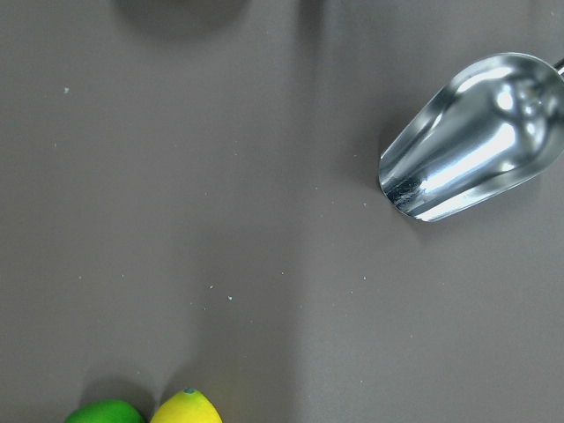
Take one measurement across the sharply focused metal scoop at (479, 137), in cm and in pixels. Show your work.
Actual span ≈ 9.5 cm
Endpoints: (451, 81), (505, 190)
Apparent span = sqrt((505 - 451)^2 + (190 - 81)^2) = 122 px
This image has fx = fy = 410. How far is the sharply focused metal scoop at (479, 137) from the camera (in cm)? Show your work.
Depth = focal length * actual span / apparent span = 410 * 9.5 / 122 = 31.9 cm
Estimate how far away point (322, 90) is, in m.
0.359
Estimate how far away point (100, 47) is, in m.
0.383
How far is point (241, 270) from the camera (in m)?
0.363
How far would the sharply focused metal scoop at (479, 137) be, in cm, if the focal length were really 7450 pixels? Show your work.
Depth = focal length * actual span / apparent span = 7450 * 9.5 / 122 = 580.1 cm
